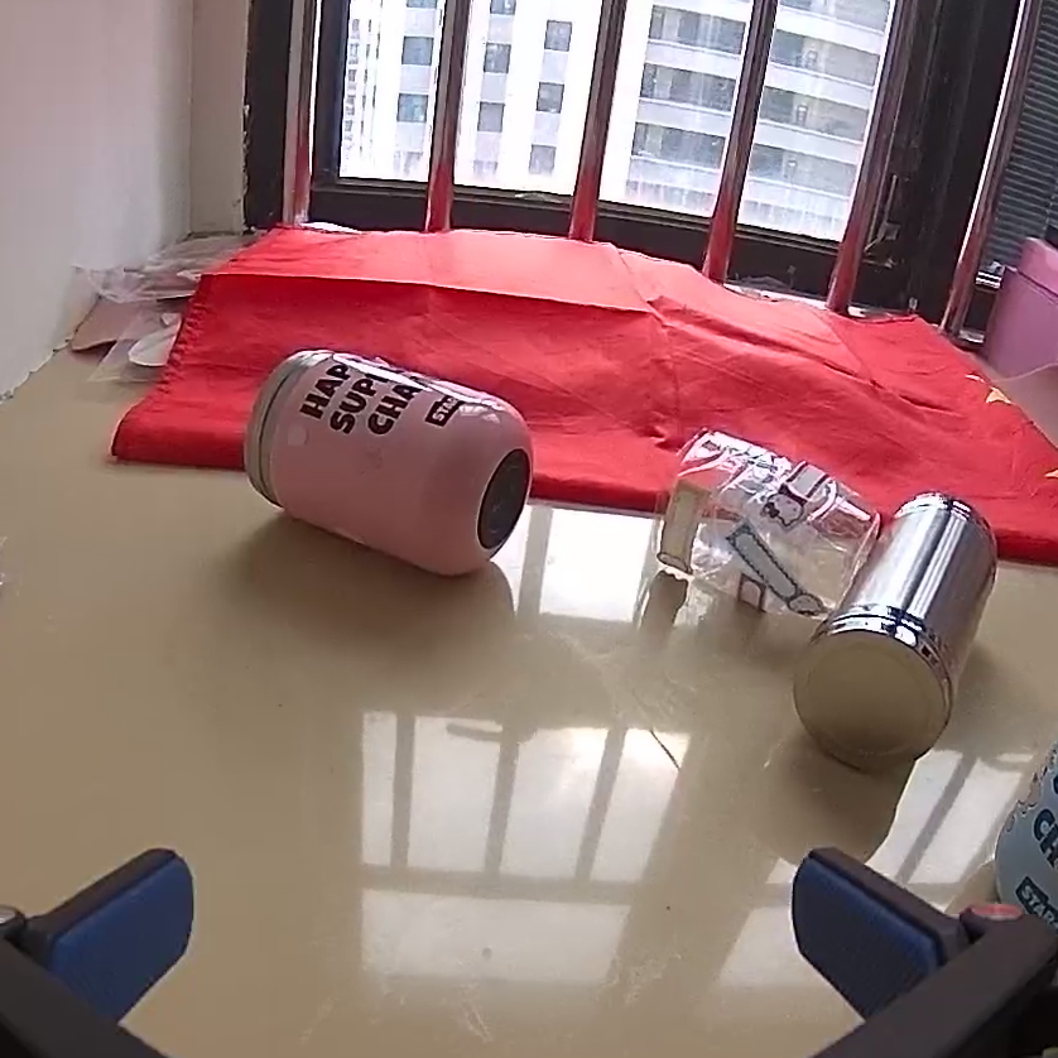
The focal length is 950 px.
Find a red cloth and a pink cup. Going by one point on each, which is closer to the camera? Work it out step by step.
Red cloth: at (623, 355), depth ≈ 58.1 cm
Pink cup: at (405, 463), depth ≈ 37.3 cm
Compare the depths: 37.3 < 58.1
Closer to the camera: pink cup
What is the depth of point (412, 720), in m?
0.346
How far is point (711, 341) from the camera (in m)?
0.603
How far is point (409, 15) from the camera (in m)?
0.753
